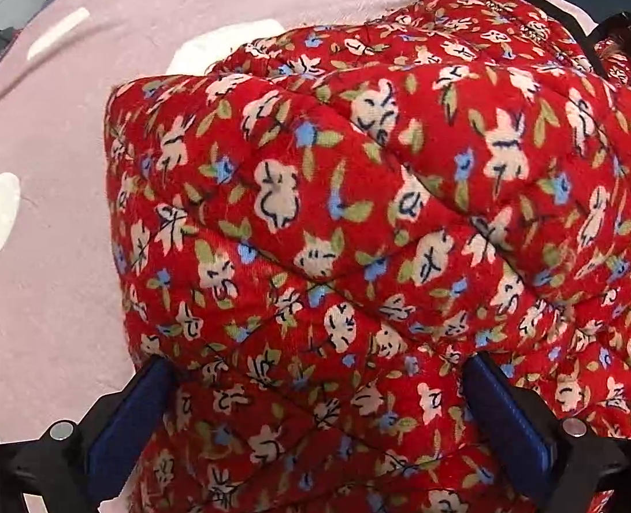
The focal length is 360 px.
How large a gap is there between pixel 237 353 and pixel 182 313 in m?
0.019

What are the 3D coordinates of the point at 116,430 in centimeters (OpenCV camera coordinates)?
(-5.0, 4.3, 7.1)

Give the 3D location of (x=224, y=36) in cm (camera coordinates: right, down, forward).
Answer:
(-5.9, -14.1, 19.1)

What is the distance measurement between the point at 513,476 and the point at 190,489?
9.5 cm

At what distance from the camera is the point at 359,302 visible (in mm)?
90

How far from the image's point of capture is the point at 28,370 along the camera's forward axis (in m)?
0.155

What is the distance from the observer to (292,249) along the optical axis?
86 mm

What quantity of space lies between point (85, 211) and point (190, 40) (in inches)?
5.11

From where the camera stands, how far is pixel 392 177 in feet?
0.257

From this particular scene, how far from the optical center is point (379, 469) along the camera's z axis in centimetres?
8.5

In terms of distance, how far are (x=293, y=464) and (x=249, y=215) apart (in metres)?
0.069

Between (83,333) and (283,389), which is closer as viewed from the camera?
(283,389)

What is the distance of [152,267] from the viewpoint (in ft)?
0.309

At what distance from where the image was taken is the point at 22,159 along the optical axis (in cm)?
19.4

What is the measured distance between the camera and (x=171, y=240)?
0.092 metres

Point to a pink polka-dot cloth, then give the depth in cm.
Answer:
[29, 186], 18.6 cm

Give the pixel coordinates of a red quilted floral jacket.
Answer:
(376, 222)

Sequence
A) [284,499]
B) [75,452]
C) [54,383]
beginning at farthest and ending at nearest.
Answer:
[54,383]
[284,499]
[75,452]

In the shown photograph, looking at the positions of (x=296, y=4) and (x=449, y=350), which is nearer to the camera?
(x=449, y=350)
